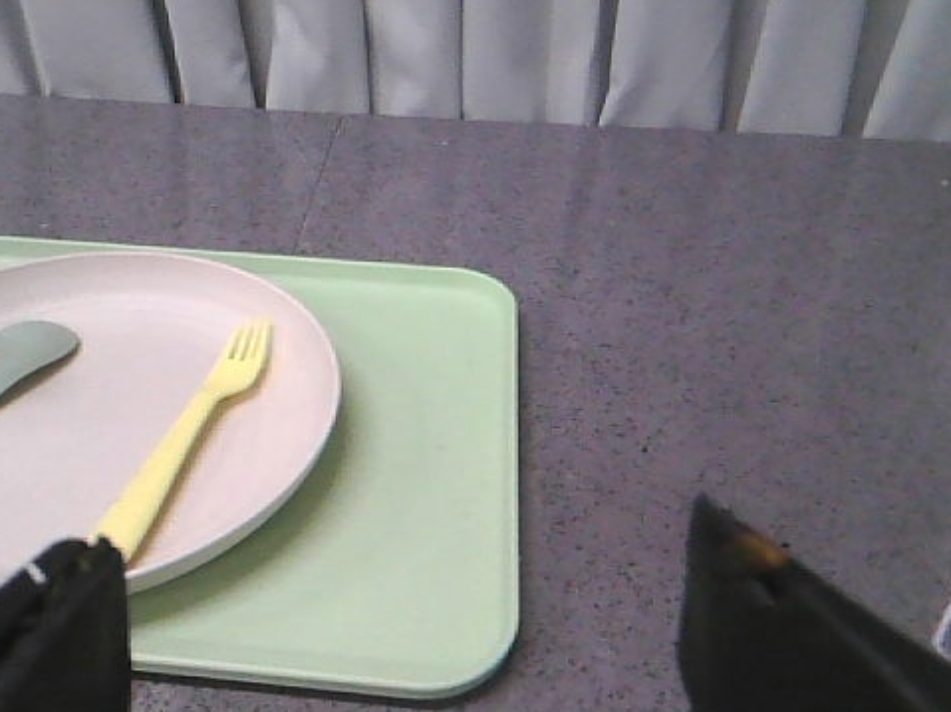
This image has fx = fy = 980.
Relative to the fingertips, is the fork @ (x=128, y=524) or the plate @ (x=34, y=476) nearer? Use a full sentence.

Of the fork @ (x=128, y=524) and the plate @ (x=34, y=476), the one with less distance to the fingertips is the fork.

With 28in more along my pointing direction, would I still be short of the grey-green spoon @ (x=16, y=352)? (yes/no)

no

Relative to the TCP, is the grey-green spoon @ (x=16, y=352) off to the right? (yes/no)

no

What distance along the pointing axis separates the jaws from the green tray @ (x=374, y=586)? Use a full sentence.

The gripper's remaining advance to be level with the green tray @ (x=374, y=586) is 8in.

